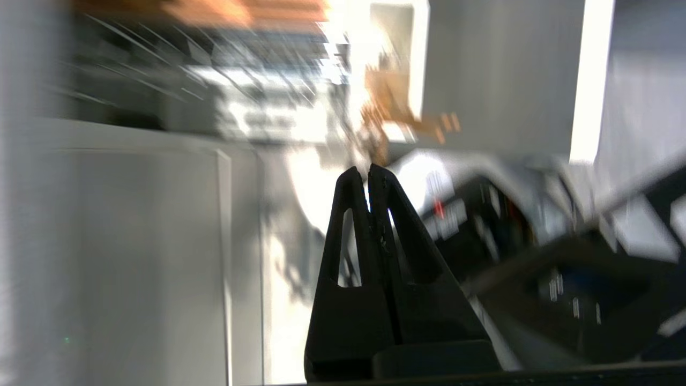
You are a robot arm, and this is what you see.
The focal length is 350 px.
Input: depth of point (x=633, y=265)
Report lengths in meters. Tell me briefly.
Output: Roughly 0.337 m from the viewpoint.
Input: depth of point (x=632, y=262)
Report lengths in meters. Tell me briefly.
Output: Roughly 0.339 m from the viewpoint.
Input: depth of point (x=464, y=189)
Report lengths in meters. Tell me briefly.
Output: Roughly 0.677 m from the viewpoint.
